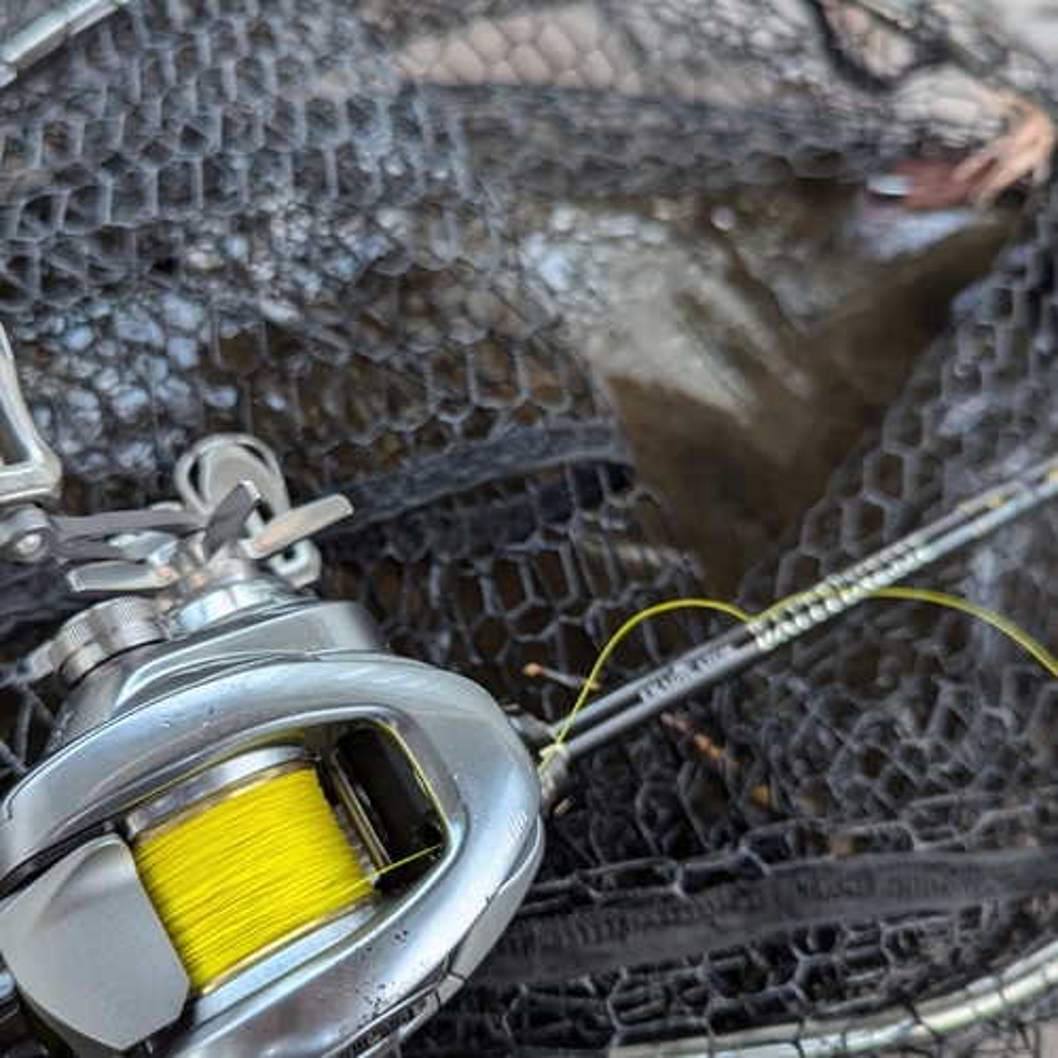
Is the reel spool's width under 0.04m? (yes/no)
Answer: Yes.
